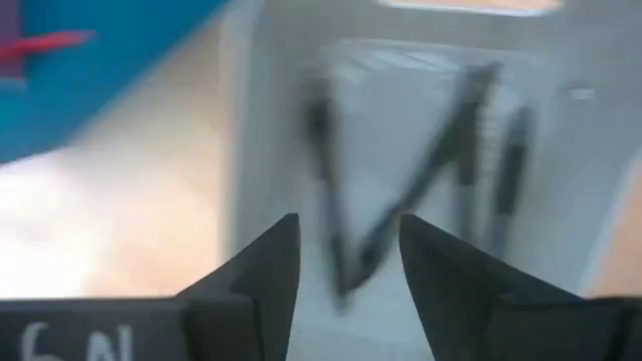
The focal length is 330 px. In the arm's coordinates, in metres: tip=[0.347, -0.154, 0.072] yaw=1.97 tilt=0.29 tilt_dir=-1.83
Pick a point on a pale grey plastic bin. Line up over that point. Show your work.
Pale grey plastic bin: pixel (391, 51)
Spot straight below the gripper: (373, 186)
Gap right in the picture ~ 0.008 m
Gap up in the picture ~ 0.074 m
Picture right, in the arm's axes = (cos(yaw), sin(yaw)) = (cos(1.97), sin(1.97)) = (-0.389, 0.921)
Picture up, in the arm's axes = (-sin(yaw), cos(yaw)) = (-0.921, -0.389)
Move = gap right * picture right + gap up * picture up = 0.008 * (-0.389, 0.921) + 0.074 * (-0.921, -0.389) = (-0.071, -0.021) m
Target = tip + move = (0.347, -0.154) + (-0.071, -0.021) = (0.276, -0.175) m
Distance to move = sqrt((-0.071)**2 + (-0.021)**2) = 0.074 m
Lined up to begin with (within 0.02 m)? 0.074 >= 0.02, so no
